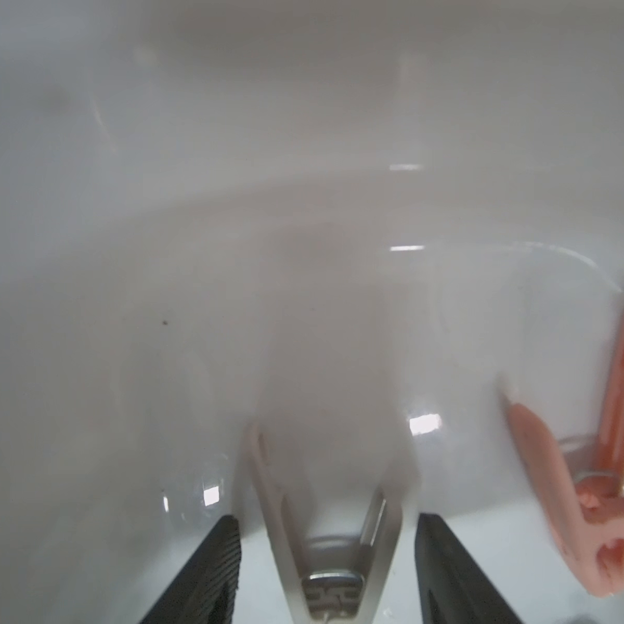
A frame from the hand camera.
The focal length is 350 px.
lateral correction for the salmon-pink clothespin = right
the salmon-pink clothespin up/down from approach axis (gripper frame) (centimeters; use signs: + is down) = -0.6
